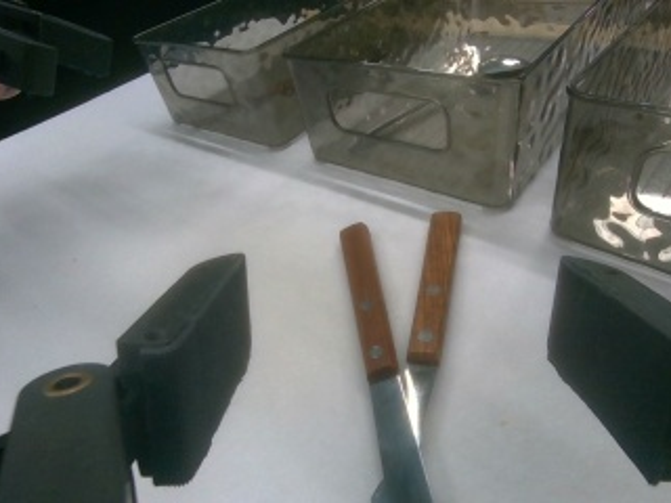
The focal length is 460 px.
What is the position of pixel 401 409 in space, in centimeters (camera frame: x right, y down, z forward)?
(2.5, 5.9, 16.9)

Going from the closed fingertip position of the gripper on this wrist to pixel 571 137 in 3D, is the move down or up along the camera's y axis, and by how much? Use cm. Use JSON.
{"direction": "up", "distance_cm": 5.8}

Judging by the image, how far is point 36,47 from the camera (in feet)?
0.717

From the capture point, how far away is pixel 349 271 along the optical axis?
230 mm

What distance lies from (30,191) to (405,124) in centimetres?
31.7

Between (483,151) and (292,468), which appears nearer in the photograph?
(292,468)

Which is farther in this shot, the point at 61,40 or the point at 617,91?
the point at 61,40

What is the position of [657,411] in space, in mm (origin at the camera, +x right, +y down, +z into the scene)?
(50, 25, 68)

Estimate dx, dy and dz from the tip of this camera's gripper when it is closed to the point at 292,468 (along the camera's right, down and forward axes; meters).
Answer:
(-0.030, 0.074, 0.061)

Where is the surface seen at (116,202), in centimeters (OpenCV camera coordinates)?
(-16.4, -3.7, 34.8)

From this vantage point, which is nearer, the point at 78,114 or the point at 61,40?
the point at 61,40

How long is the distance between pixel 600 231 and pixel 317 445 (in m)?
0.159

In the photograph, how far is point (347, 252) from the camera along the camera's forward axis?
0.792 feet

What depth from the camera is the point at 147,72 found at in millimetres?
610

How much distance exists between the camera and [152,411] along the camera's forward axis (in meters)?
0.067

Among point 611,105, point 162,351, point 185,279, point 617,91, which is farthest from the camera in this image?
point 617,91

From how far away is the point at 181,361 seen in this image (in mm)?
67

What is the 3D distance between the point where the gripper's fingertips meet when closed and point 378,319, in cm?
9.0

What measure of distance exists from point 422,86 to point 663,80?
0.204 meters

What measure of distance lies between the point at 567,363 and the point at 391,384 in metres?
0.096

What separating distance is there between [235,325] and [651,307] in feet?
0.242

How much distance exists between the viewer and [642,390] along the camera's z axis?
0.070m

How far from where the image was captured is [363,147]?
291mm

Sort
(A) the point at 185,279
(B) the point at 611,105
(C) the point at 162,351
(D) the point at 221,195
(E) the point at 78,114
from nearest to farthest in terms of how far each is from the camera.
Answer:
1. (C) the point at 162,351
2. (A) the point at 185,279
3. (B) the point at 611,105
4. (D) the point at 221,195
5. (E) the point at 78,114

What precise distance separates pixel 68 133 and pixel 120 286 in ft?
0.897

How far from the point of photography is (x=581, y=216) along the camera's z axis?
21.0 centimetres

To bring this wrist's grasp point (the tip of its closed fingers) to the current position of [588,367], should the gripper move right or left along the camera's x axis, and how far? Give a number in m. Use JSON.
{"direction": "right", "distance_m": 0.034}
